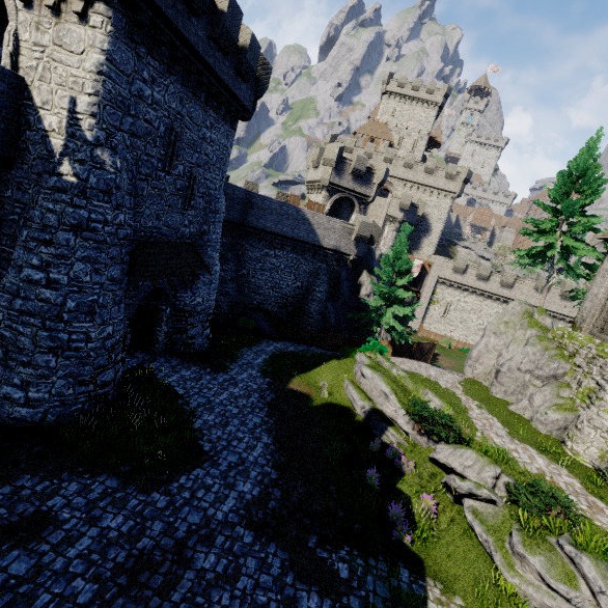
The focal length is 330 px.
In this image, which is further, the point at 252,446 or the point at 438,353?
the point at 438,353

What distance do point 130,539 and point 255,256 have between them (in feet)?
69.7

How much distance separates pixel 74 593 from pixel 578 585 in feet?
40.3

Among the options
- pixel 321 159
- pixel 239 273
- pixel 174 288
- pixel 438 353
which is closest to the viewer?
pixel 174 288

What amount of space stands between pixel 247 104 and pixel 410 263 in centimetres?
1570

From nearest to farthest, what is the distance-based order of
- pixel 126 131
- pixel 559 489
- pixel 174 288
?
pixel 126 131
pixel 559 489
pixel 174 288

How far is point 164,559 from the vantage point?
339 inches

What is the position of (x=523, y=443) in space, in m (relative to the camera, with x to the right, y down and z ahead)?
(9.94, 6.29, 15.30)

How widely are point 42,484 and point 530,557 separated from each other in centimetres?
1393

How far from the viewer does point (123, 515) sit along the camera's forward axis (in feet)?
31.0

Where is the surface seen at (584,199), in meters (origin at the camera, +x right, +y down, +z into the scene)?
(19.76, -7.38, 23.21)

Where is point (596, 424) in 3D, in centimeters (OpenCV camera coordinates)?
(1298, 534, 1499)

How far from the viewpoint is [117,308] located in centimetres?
1273

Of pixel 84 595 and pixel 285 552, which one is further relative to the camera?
pixel 285 552

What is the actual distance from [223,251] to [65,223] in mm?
15303

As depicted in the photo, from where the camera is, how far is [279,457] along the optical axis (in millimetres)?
13448

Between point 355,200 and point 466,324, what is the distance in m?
24.1

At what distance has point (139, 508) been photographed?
9.75 metres

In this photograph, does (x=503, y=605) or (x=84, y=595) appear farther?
(x=503, y=605)

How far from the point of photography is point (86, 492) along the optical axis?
9.74m

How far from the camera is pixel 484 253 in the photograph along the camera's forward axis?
7691cm

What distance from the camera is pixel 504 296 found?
4260cm

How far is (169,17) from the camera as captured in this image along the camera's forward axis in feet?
35.8
